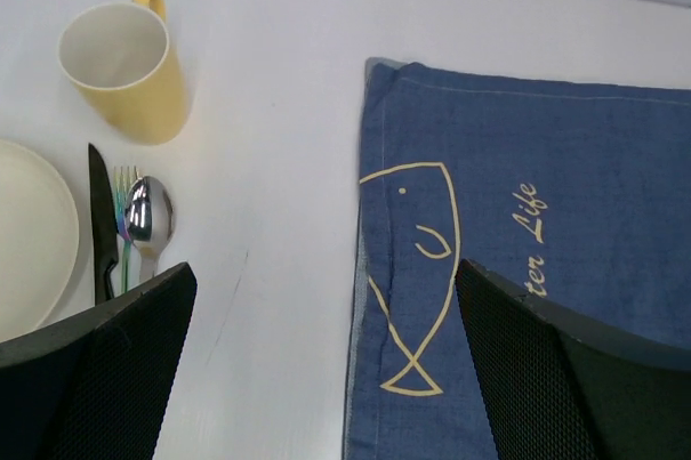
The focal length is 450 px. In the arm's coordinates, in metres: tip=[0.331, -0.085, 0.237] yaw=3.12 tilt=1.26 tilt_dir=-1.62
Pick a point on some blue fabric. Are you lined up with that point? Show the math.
Blue fabric: pixel (555, 184)
Going straight down, the gripper lands at: (306, 345)
Gap right in the picture ≈ 0.236 m
Gap up in the picture ≈ 0.147 m
Picture right, in the arm's axes = (cos(yaw), sin(yaw)) = (cos(3.12), sin(3.12)) = (-1.000, 0.022)
Picture up, in the arm's axes = (-sin(yaw), cos(yaw)) = (-0.022, -1.000)
Move = gap right * picture right + gap up * picture up = 0.236 * (-1.000, 0.022) + 0.147 * (-0.022, -1.000) = (-0.239, -0.142) m
Goal = tip + move = (0.331, -0.085) + (-0.239, -0.142) = (0.092, -0.227) m
Distance to move = sqrt((-0.239)^2 + (-0.142)^2) = 0.278 m
Lined up (within 0.02 m)? 0.278 >= 0.02, so no
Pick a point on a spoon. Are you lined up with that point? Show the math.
Spoon: pixel (149, 209)
Going straight down, the gripper lands at: (306, 345)
Gap right in the picture ≈ -0.130 m
Gap up in the picture ≈ 0.105 m
Picture right, in the arm's axes = (cos(yaw), sin(yaw)) = (cos(3.12), sin(3.12)) = (-1.000, 0.022)
Picture up, in the arm's axes = (-sin(yaw), cos(yaw)) = (-0.022, -1.000)
Move = gap right * picture right + gap up * picture up = -0.130 * (-1.000, 0.022) + 0.105 * (-0.022, -1.000) = (0.128, -0.108) m
Goal = tip + move = (0.331, -0.085) + (0.128, -0.108) = (0.459, -0.193) m
Distance to move = sqrt(0.128^2 + (-0.108)^2) = 0.167 m
Lined up (within 0.02 m)? 0.167 >= 0.02, so no
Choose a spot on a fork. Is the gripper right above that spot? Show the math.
Fork: pixel (123, 175)
Going straight down, the gripper lands at: (306, 345)
Gap right in the picture ≈ -0.164 m
Gap up in the picture ≈ 0.145 m
Picture right, in the arm's axes = (cos(yaw), sin(yaw)) = (cos(3.12), sin(3.12)) = (-1.000, 0.022)
Picture up, in the arm's axes = (-sin(yaw), cos(yaw)) = (-0.022, -1.000)
Move = gap right * picture right + gap up * picture up = -0.164 * (-1.000, 0.022) + 0.145 * (-0.022, -1.000) = (0.161, -0.149) m
Goal = tip + move = (0.331, -0.085) + (0.161, -0.149) = (0.492, -0.234) m
Distance to move = sqrt(0.161^2 + (-0.149)^2) = 0.219 m
Lined up (within 0.02 m)? 0.219 >= 0.02, so no
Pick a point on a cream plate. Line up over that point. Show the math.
Cream plate: pixel (19, 224)
Going straight down, the gripper lands at: (306, 345)
Gap right in the picture ≈ -0.239 m
Gap up in the picture ≈ 0.095 m
Picture right, in the arm's axes = (cos(yaw), sin(yaw)) = (cos(3.12), sin(3.12)) = (-1.000, 0.022)
Picture up, in the arm's axes = (-sin(yaw), cos(yaw)) = (-0.022, -1.000)
Move = gap right * picture right + gap up * picture up = -0.239 * (-1.000, 0.022) + 0.095 * (-0.022, -1.000) = (0.237, -0.100) m
Goal = tip + move = (0.331, -0.085) + (0.237, -0.100) = (0.568, -0.185) m
Distance to move = sqrt(0.237^2 + (-0.100)^2) = 0.257 m
Lined up to begin with (within 0.02 m)? 0.257 >= 0.02, so no
